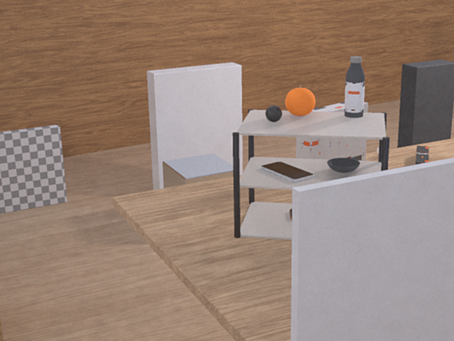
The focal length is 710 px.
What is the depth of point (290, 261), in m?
1.731
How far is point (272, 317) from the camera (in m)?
1.476
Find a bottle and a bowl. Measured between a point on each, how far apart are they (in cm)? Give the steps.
Bottle: pixel (355, 89), depth ≈ 188.1 cm
Bowl: pixel (343, 164), depth ≈ 195.2 cm
Offset across the image ≈ 20.0 cm
Depth offset = 195.2 - 188.1 = 7.1 cm
Total distance = √(offset across the image² + depth offset²) = √(20.0² + 7.1²) = 21.2 cm
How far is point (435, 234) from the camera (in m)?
1.245
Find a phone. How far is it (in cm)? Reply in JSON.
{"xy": [287, 171], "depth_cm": 190.1}
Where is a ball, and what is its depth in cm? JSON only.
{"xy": [273, 113], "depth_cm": 185.3}
